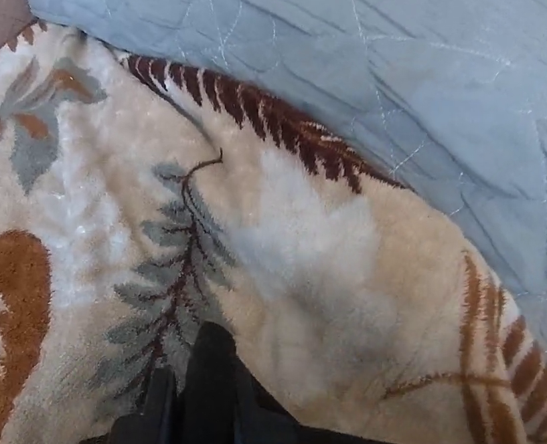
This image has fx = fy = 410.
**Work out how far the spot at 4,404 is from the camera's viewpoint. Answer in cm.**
15.1 centimeters

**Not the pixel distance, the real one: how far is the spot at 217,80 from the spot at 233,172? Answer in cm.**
6.5 centimeters

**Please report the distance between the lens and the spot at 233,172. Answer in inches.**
8.7 inches

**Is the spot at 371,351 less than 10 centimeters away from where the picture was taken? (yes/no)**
no

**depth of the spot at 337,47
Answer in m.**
0.218 meters

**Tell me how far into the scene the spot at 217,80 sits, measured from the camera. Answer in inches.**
9.5 inches

